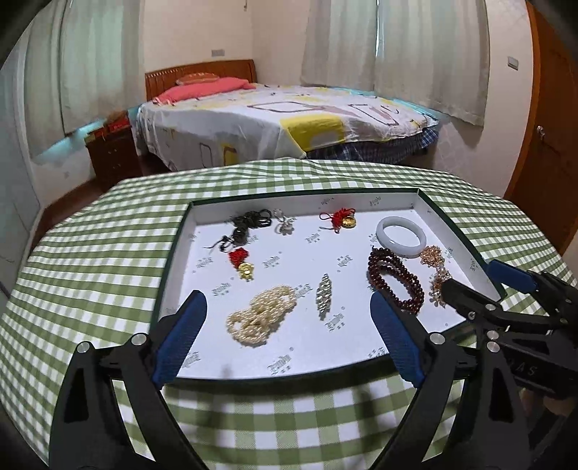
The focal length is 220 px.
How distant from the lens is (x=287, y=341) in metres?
0.163

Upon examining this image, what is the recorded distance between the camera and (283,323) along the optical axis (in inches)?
6.92

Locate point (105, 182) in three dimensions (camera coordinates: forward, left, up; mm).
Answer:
(1437, 1641, 455)

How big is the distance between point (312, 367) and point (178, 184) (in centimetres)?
35.6

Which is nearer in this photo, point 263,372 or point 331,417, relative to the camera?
point 331,417

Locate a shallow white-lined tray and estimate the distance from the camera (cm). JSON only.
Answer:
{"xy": [423, 206], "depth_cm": 28.8}

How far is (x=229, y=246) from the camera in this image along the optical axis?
24.7cm

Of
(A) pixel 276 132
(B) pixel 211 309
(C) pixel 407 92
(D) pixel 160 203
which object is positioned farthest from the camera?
(C) pixel 407 92

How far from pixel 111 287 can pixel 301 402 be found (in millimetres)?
232

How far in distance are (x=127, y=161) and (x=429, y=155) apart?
2.530 metres

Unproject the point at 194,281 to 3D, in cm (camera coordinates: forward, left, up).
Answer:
(20.6, 9.6, -4.8)

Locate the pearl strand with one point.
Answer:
(260, 318)

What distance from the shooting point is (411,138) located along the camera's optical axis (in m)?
1.005

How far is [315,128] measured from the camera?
0.518 m

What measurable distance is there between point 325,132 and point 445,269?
46.4 centimetres

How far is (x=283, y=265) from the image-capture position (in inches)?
8.89

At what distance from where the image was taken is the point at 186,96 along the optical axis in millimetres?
1486

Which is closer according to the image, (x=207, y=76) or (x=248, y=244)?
(x=248, y=244)

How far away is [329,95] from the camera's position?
1163mm
